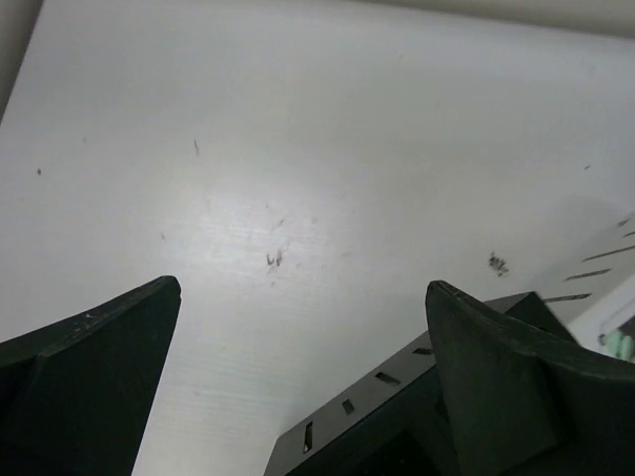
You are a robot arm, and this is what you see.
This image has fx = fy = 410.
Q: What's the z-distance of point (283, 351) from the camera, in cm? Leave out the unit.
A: 34.6
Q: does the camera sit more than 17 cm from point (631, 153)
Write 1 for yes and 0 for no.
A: 1
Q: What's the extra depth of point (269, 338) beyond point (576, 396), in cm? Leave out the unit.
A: 28.4
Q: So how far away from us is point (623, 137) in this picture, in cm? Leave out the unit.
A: 39.4
